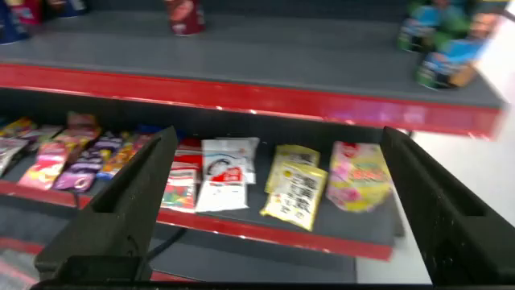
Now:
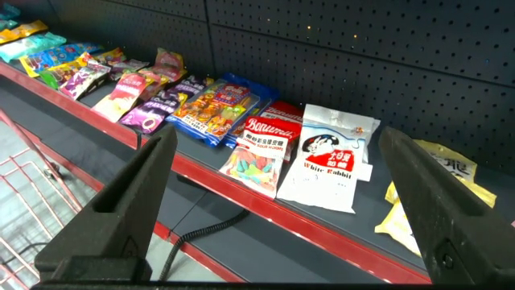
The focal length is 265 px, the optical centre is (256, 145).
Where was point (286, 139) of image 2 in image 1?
[193, 170]
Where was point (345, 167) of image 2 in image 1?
[237, 179]
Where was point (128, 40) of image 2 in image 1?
[34, 108]
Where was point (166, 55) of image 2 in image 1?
[78, 116]
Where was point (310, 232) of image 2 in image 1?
[222, 228]
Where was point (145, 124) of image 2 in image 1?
[78, 184]
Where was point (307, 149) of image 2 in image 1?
[209, 172]
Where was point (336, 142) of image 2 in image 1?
[228, 162]
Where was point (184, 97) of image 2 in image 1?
[107, 152]
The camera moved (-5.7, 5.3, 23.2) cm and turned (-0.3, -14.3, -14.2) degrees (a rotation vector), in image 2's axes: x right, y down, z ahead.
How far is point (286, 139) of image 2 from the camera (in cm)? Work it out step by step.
Same point in image 1: (193, 170)
Lens distortion: small
Corrected for the turn = (193, 170) rotated by (0.3, 14.3, 14.2) degrees = (256, 160)
Parallax in x = 256 - 286 = -30 px
Pixels from centre = 256 - 256 = 0 px
Depth = (focal length · move right - pixels from centre · move ahead) / parallax = (265 · (-5.7) - 0 · 23.2) / (-30) = (-1510.5 - 0) / (-30) = -1510.5 / (-30) = 50.4 cm
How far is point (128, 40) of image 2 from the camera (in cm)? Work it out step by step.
Same point in image 1: (34, 108)
Lens distortion: small
Corrected for the turn = (34, 108) rotated by (0.3, 14.3, 14.2) degrees = (141, 74)
Parallax in y = 74 - 40 = 34 px
Pixels from centre = 74 - 145 = -71 px
Depth = (focal length · move down - pixels from centre · move ahead) / parallax = (265 · 5.3 - (-71) · 23.2) / 34 = (1404.5 - (-1647.2)) / 34 = 3051.7 / 34 = 89.8 cm
